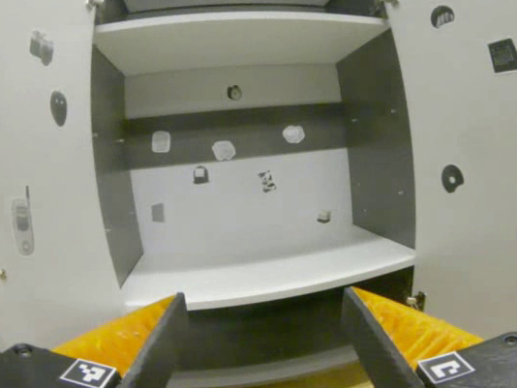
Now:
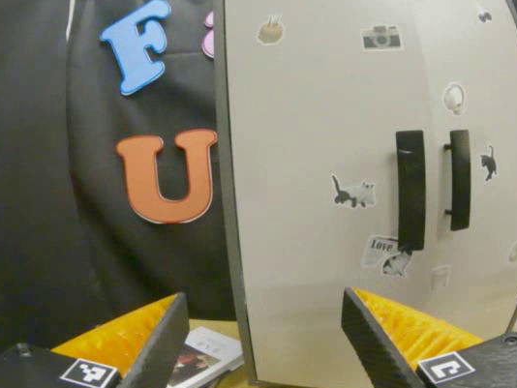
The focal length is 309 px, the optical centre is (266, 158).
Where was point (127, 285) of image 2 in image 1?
hidden
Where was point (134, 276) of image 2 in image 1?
hidden
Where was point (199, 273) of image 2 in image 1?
hidden
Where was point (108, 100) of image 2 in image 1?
hidden
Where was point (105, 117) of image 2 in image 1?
hidden
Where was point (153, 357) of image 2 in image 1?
on the gripper
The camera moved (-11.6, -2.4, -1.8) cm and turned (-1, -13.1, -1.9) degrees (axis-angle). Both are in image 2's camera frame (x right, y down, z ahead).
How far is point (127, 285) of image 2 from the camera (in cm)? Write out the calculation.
Same point in image 1: hidden, so can't triangulate
Depth by eye ≈ 90.8 cm
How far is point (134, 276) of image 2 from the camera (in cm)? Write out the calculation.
Same point in image 1: hidden, so can't triangulate
Depth by eye ≈ 90.8 cm
